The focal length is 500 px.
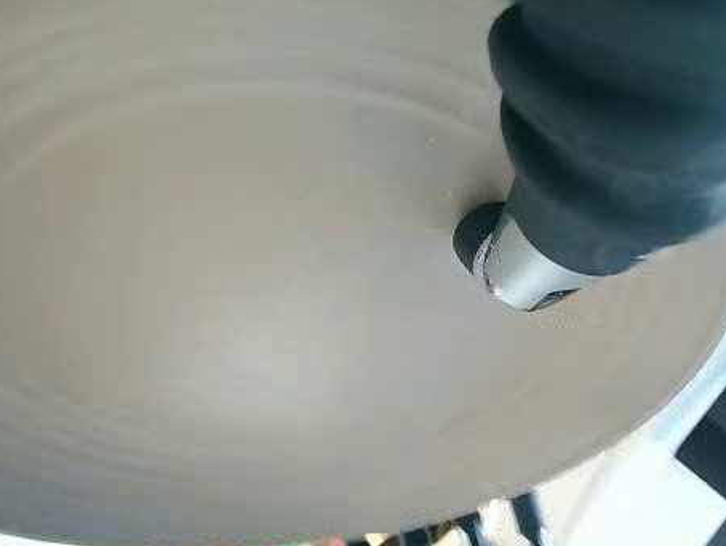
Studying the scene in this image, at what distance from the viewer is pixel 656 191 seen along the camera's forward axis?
6.2cm

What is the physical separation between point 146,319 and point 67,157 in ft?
0.155

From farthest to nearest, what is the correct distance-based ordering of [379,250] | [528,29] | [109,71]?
[379,250] > [109,71] > [528,29]

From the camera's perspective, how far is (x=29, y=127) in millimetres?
93

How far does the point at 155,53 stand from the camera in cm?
8.6

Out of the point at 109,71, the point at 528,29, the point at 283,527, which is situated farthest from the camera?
the point at 283,527

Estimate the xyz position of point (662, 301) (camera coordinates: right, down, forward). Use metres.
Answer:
(0.087, 0.008, 0.138)

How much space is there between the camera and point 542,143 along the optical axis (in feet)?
0.229

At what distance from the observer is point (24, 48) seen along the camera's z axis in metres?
0.081

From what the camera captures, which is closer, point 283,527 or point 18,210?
point 18,210

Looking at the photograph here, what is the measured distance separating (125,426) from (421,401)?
0.090m

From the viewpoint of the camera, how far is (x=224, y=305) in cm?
13.5

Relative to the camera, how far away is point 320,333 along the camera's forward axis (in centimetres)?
14.4

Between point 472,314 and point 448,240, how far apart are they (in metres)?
0.028

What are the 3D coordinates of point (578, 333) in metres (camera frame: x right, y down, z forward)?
(0.067, 0.019, 0.150)

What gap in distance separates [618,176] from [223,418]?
13.7cm

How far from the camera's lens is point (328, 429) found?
0.171 metres

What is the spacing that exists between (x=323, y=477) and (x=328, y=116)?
0.451 feet

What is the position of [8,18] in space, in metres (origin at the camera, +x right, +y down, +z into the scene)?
(-0.050, -0.036, 0.077)

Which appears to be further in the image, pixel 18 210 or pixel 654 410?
pixel 654 410

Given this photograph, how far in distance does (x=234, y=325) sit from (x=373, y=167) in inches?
2.36

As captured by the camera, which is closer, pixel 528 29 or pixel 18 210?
pixel 528 29

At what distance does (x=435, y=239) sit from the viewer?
12.5cm
